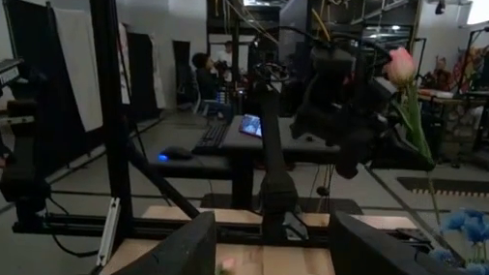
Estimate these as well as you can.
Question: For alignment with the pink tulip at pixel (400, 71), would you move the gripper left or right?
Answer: Right.

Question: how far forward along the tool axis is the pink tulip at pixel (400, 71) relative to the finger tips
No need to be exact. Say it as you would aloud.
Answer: Three hundred thirty-nine millimetres.

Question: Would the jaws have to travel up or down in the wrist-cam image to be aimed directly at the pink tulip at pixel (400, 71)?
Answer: Up.

